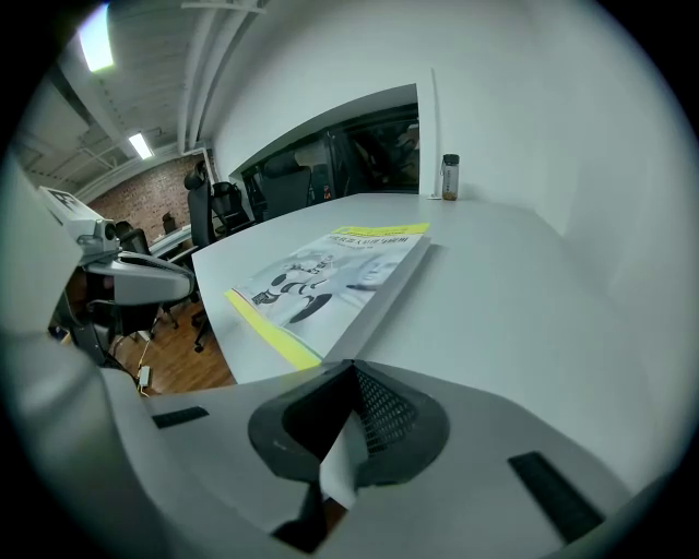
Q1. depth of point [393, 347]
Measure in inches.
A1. 4.8 in

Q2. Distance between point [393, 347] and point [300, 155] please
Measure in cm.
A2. 217.0 cm

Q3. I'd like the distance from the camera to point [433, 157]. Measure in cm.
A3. 66.2 cm

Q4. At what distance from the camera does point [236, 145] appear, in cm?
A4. 168.1 cm

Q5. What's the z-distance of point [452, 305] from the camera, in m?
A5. 0.148 m

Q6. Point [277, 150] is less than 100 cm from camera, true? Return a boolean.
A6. False

